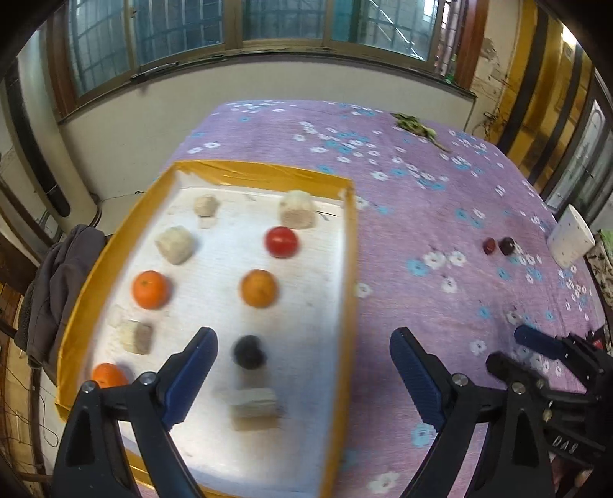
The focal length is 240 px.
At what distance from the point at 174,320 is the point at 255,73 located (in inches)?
47.59

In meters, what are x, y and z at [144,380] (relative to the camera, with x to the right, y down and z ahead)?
(-0.057, 0.042, 0.063)

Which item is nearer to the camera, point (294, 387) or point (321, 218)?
point (294, 387)

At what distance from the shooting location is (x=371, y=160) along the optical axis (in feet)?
1.155

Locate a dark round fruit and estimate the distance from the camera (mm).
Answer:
[249, 351], 160 mm

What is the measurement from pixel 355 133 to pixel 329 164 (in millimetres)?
151

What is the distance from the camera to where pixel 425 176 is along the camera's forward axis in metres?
0.343

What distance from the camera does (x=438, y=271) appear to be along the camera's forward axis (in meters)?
0.231

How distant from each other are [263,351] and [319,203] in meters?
0.182

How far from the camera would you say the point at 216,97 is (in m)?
0.951

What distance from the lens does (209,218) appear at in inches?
9.94

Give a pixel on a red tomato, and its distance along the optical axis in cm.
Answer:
(282,241), 21.4 cm

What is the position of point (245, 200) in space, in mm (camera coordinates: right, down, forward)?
(-69, -77, 272)

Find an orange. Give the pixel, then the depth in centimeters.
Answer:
(259, 288), 18.2 centimeters

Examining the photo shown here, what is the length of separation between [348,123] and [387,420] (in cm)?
52.3

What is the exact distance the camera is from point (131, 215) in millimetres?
198

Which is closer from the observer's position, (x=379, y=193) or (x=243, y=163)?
(x=243, y=163)

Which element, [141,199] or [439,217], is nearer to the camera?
[141,199]

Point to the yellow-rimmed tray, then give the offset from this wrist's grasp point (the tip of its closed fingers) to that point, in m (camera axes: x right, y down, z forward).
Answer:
(351, 268), offset (0.040, -0.031, 0.061)

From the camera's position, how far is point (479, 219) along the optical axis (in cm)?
29.1

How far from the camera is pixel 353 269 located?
0.610 ft

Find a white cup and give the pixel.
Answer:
(570, 245)
